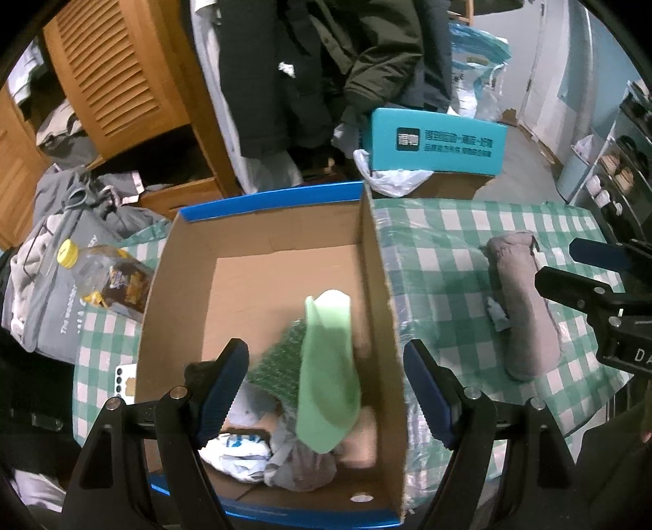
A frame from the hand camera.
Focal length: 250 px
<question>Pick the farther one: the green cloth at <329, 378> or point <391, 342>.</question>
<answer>green cloth at <329, 378></answer>
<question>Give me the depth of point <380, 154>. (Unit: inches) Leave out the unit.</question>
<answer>18.1</answer>
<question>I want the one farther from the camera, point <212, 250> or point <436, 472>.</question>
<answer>point <212, 250></answer>
